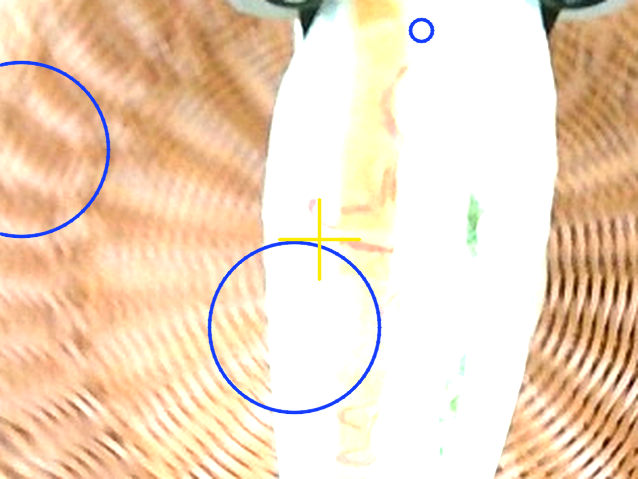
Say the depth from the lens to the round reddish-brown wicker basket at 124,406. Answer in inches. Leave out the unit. 10.9
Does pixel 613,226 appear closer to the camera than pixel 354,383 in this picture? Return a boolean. false
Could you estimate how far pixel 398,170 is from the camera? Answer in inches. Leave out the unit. 5.4
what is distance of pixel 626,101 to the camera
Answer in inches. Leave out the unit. 11.7
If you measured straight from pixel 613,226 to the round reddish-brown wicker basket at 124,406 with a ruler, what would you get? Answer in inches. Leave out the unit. 7.2
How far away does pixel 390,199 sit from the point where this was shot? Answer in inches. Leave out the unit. 5.5
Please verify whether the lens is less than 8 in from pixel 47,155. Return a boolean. false
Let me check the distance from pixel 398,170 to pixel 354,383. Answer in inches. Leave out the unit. 1.7
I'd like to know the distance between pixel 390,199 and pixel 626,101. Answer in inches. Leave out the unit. 7.5
